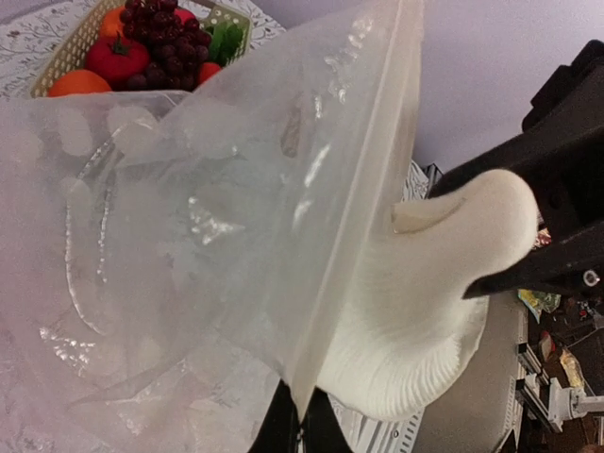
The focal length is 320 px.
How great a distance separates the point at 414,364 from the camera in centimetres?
9.0

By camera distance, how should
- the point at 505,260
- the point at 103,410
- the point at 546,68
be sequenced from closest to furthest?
the point at 505,260 < the point at 103,410 < the point at 546,68

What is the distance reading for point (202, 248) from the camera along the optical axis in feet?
1.00

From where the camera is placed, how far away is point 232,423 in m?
0.25

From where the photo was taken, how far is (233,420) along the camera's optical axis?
0.25 m

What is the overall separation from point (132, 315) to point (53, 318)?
0.07m

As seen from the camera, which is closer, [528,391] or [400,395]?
[400,395]

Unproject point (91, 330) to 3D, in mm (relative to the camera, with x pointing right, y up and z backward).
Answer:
(-178, -93, -225)

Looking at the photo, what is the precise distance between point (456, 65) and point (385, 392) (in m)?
0.69

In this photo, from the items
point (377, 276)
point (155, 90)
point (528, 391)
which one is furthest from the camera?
point (528, 391)

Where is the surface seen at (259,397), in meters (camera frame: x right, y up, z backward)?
(-0.038, -0.165, -0.271)

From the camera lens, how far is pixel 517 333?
2.328 ft

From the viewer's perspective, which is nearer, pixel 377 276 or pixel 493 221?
pixel 493 221

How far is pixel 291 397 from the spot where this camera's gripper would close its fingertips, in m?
0.02

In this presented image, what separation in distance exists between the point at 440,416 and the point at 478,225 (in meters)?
0.51

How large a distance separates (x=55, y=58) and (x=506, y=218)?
1.171ft

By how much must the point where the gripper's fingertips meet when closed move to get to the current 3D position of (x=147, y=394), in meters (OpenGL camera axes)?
(-0.129, -0.095, -0.132)

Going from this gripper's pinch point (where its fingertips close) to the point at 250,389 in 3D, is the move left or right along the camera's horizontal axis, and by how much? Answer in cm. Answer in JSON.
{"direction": "left", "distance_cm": 4.6}

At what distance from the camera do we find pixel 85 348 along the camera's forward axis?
21.6 centimetres

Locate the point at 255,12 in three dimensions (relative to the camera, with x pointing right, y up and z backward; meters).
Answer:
(-0.094, 0.452, -0.590)

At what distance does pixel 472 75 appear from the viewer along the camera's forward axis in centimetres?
56.8

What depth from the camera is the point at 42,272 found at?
0.22 meters

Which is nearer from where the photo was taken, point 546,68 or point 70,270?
point 70,270

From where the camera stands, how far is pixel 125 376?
22.4 centimetres

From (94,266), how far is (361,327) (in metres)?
0.26

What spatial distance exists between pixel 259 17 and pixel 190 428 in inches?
28.07

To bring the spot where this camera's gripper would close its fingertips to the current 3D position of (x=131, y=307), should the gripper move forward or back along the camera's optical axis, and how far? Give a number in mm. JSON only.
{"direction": "forward", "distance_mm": 160}
